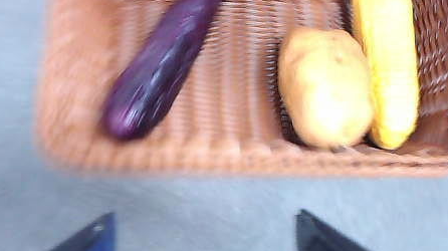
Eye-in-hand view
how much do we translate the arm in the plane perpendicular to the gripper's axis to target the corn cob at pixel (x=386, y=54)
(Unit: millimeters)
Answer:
Right by 135 mm / up by 8 mm.
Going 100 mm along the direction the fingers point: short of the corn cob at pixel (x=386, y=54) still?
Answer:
Yes.
